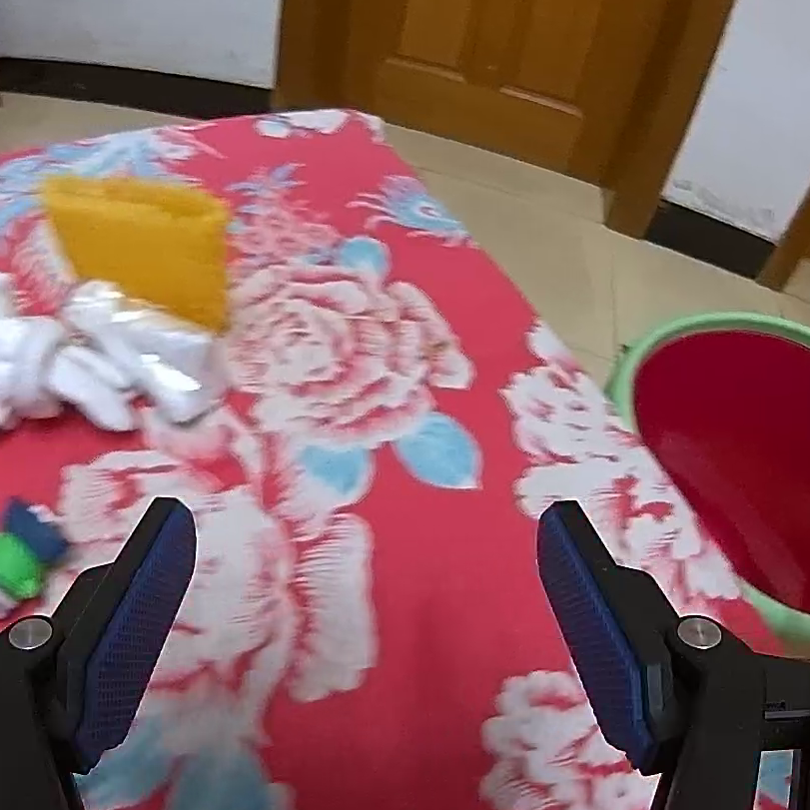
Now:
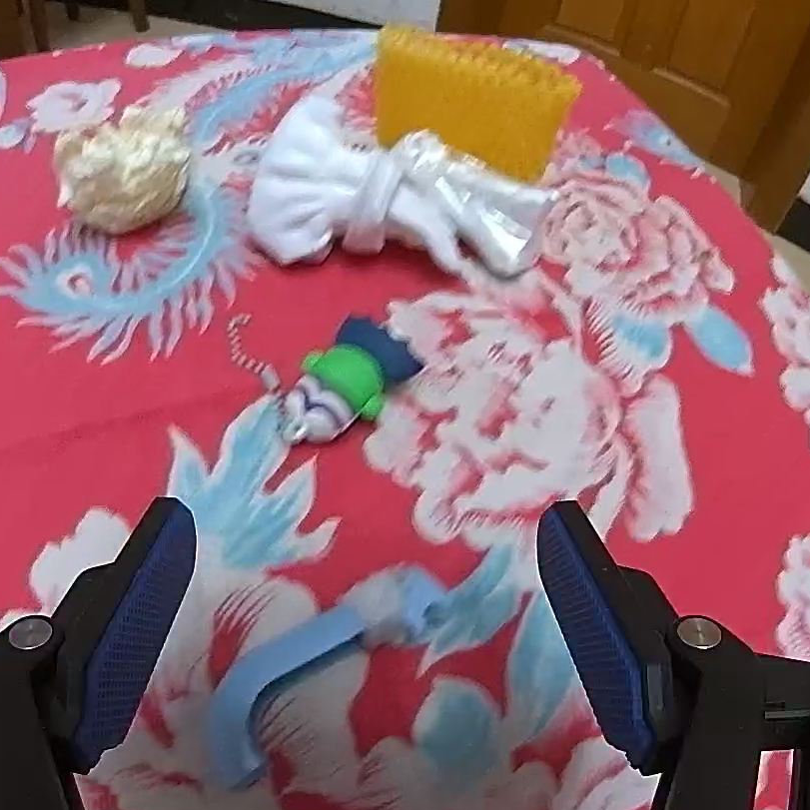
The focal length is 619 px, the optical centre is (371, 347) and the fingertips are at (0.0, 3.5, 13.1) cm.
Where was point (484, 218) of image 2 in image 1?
[151, 368]
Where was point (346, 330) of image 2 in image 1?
[9, 512]
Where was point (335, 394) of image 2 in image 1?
out of view
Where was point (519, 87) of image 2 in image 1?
[166, 226]
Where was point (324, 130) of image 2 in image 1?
out of view
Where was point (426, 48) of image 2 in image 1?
[80, 201]
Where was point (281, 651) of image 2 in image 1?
out of view
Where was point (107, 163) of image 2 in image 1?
out of view
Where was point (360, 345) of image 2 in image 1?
[12, 530]
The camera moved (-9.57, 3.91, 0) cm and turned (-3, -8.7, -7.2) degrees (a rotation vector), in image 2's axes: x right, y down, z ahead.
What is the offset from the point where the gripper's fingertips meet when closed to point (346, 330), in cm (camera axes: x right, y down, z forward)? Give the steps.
Match in image 1: (9, 512)
Lens distortion: too large to triangulate
Depth by eye ≈ 20.3 cm
Right of the camera = (x − centre x) × depth / focal length = (346 − 371) × 20.3 / 619 = -0.8 cm
Down from the camera = (y − centre y) × depth / focal length = (330 − 347) × 20.3 / 619 = -0.6 cm
From the fingertips = (right, down, depth) − fingertips = (-0.8, -0.6, 20.3) − (0.0, 3.5, 13.1) = (-0.8, -4.1, 7.2) cm
Between the fingers? no
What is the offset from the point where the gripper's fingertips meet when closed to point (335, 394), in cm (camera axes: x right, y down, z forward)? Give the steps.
Match in image 1: out of view, so can't triangulate
Depth by eye ≈ 18.6 cm
Right of the camera = (x − centre x) × depth / focal length = (335 − 371) × 18.6 / 619 = -1.1 cm
Down from the camera = (y − centre y) × depth / focal length = (394 − 347) × 18.6 / 619 = 1.4 cm
From the fingertips = (right, down, depth) − fingertips = (-1.1, 1.4, 18.6) − (0.0, 3.5, 13.1) = (-1.1, -2.1, 5.5) cm
Between the fingers? no
